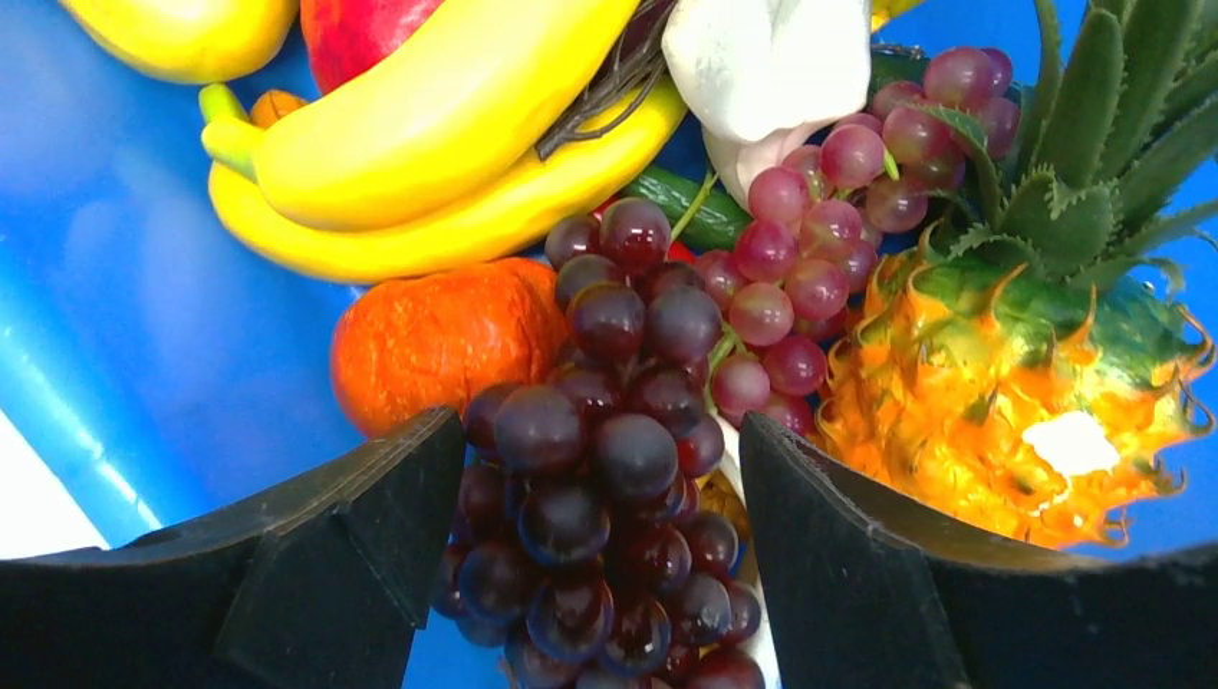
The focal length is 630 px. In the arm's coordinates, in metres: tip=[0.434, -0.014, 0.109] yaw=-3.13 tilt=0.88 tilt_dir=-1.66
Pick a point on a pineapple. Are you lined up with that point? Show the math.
Pineapple: at (1013, 345)
Going straight down, the gripper lands at: (597, 420)
Error right in the picture ≈ 0.102 m
Error up in the picture ≈ 0.019 m
Picture right, in the arm's axes = (cos(yaw), sin(yaw)) = (cos(-3.13), sin(-3.13)) = (-1.000, -0.012)
Picture up, in the arm's axes = (-sin(yaw), cos(yaw)) = (0.012, -1.000)
Move = error right × picture right + error up × picture up = 0.102 × (-1.000, -0.012) + 0.019 × (0.012, -1.000) = (-0.102, -0.020) m
Target = tip + move = (0.434, -0.014) + (-0.102, -0.020) = (0.332, -0.034) m
Length of the move = √((-0.102)² + (-0.020)²) = 0.104 m
Lined up (within 0.02 m)? 0.104 ≥ 0.02, so no
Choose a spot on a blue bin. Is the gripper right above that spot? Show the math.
Blue bin: at (171, 408)
Going straight down, the gripper lands at: (597, 420)
Error right in the picture ≈ -0.093 m
Error up in the picture ≈ 0.004 m
Picture right, in the arm's axes = (cos(yaw), sin(yaw)) = (cos(-3.13), sin(-3.13)) = (-1.000, -0.012)
Picture up, in the arm's axes = (-sin(yaw), cos(yaw)) = (0.012, -1.000)
Move = error right × picture right + error up × picture up = -0.093 × (-1.000, -0.012) + 0.004 × (0.012, -1.000) = (0.093, -0.003) m
Target = tip + move = (0.434, -0.014) + (0.093, -0.003) = (0.527, -0.017) m
Length of the move = √(0.093² + (-0.003)²) = 0.093 m
Lined up (within 0.02 m)? 0.093 ≥ 0.02, so no
